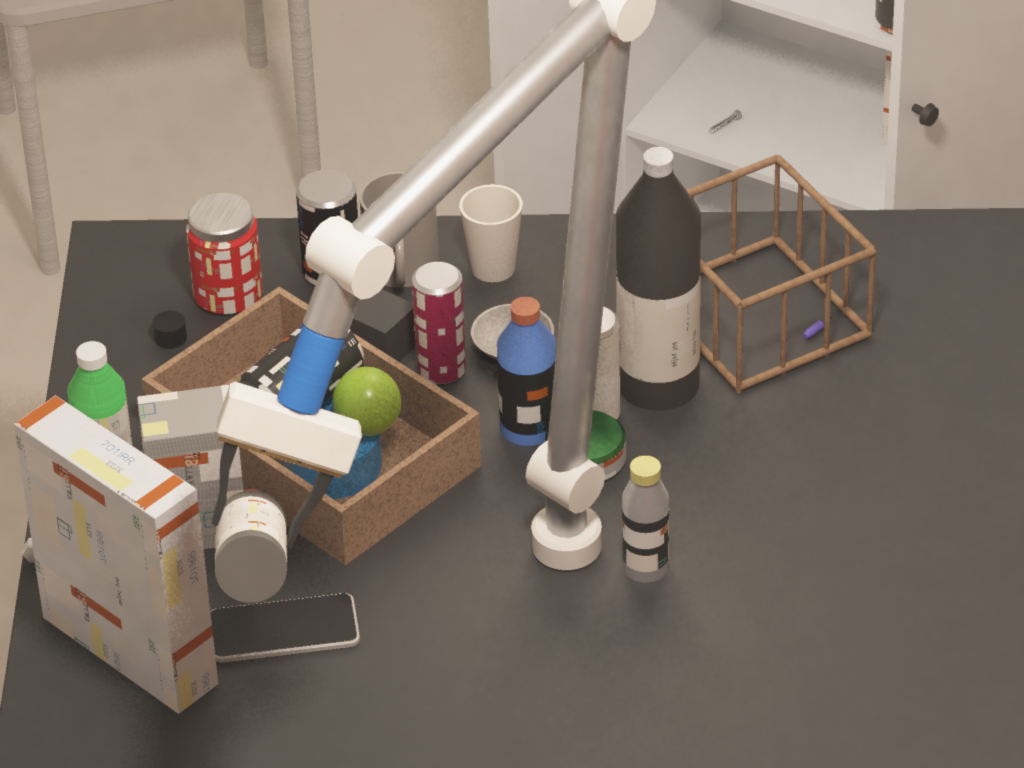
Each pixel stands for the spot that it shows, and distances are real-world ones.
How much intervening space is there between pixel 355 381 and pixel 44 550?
14.87 inches

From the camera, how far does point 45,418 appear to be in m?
3.714

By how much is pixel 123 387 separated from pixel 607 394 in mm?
506

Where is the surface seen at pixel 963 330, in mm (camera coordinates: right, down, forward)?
(490, -58, 4179)

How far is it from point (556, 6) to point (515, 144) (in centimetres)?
18.2

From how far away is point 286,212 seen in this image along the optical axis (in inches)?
215.71

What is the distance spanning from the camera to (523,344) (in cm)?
397.8

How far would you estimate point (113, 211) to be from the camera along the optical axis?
5491mm

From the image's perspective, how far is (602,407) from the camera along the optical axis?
4053 mm

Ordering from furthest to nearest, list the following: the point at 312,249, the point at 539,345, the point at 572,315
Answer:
the point at 539,345, the point at 572,315, the point at 312,249

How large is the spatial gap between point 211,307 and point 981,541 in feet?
2.925

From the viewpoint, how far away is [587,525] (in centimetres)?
391.9

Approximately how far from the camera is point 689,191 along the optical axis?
13.680 feet

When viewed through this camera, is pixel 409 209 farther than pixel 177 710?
No

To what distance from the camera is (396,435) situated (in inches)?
160.37

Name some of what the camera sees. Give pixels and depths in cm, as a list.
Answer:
- bottle [251,547]: 342.5 cm
- phone [284,627]: 386.0 cm

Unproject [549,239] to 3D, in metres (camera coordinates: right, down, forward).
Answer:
(0.042, -0.162, 4.311)

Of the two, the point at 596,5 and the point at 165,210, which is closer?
the point at 596,5
